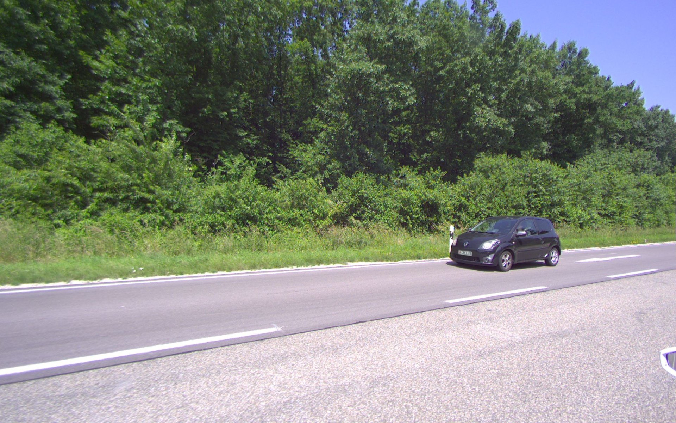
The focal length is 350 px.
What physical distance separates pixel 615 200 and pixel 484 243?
84.6 feet

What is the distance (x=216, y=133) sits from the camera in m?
24.0

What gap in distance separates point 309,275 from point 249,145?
32033 mm

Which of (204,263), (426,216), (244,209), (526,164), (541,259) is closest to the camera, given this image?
(204,263)

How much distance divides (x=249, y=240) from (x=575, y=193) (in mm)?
25678

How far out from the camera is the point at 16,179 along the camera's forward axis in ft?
33.1

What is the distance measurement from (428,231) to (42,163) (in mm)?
16087

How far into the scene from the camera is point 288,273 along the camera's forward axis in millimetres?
7734

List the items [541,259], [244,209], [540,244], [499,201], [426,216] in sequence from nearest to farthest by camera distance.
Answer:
1. [540,244]
2. [541,259]
3. [244,209]
4. [426,216]
5. [499,201]

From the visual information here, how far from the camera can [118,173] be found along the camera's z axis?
11.4 m

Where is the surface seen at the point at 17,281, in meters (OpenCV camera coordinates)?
(-6.13, 1.23, 6.58)

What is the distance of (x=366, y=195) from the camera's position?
640 inches

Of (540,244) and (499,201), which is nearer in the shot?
(540,244)

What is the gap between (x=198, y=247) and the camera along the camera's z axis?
35.6ft

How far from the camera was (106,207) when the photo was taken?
415 inches

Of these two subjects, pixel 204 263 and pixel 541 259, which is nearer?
pixel 204 263

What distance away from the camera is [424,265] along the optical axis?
925 centimetres

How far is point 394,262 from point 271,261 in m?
3.47

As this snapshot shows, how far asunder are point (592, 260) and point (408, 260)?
20.5 feet

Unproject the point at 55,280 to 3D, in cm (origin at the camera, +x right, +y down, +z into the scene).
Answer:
(-561, 125, 682)

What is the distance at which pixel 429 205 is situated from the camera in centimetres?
1883

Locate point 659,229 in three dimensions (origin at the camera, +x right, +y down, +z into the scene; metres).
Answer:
(26.65, 1.24, 28.99)

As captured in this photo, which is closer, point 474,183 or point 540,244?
point 540,244
